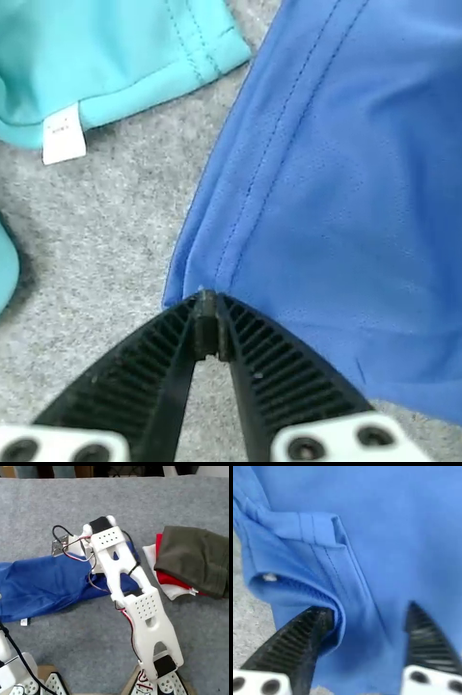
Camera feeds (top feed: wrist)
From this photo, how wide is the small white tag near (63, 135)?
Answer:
13 millimeters
